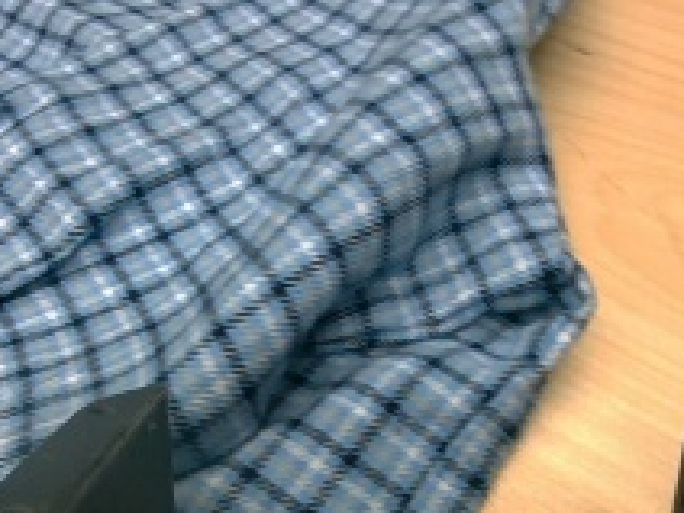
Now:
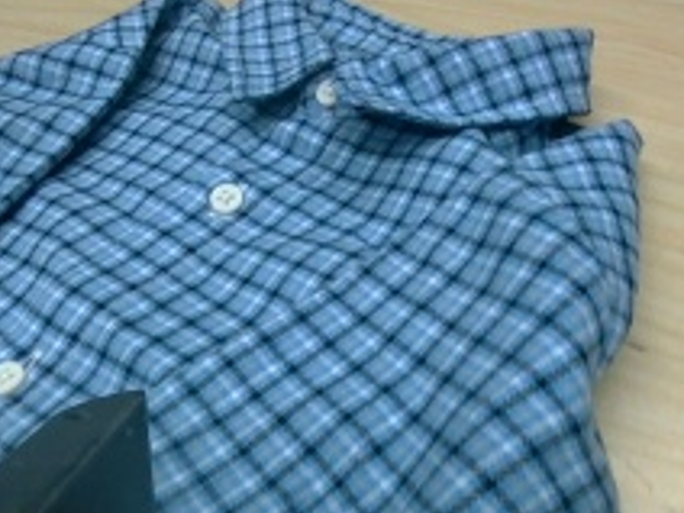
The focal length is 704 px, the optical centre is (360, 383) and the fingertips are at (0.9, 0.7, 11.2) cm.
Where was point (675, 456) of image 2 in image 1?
[609, 134]
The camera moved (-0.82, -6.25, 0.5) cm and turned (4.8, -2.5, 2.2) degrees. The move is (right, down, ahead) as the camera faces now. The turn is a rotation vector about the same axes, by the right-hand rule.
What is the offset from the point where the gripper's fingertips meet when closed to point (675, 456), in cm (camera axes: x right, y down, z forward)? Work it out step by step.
Same point in image 1: (609, 134)
Lens distortion: small
Corrected for the turn = (609, 134) rotated by (-4.8, 2.5, -2.2) degrees = (628, 185)
Parallax in y = 185 − 456 = -271 px
Pixels from centre = 185 − 383 = -198 px
Depth = (focal length × move down − pixels from centre × move ahead) / parallax = (704 × (-6.25) − (-198) × 0.5) / (-271) = (-4400 − (-99)) / (-271) = -4301 / (-271) = 15.9 cm
Right of the camera = (x − centre x) × depth / focal length = (675 − 360) × 15.9 / 704 = 7.1 cm
Down from the camera = (y − centre y) × depth / focal length = (456 − 383) × 15.9 / 704 = 1.6 cm
From the fingertips = (right, down, depth) − fingertips = (7.1, 1.6, 15.9) − (0.9, 0.7, 11.2) = (6.2, 0.9, 4.7) cm
Between the fingers? no
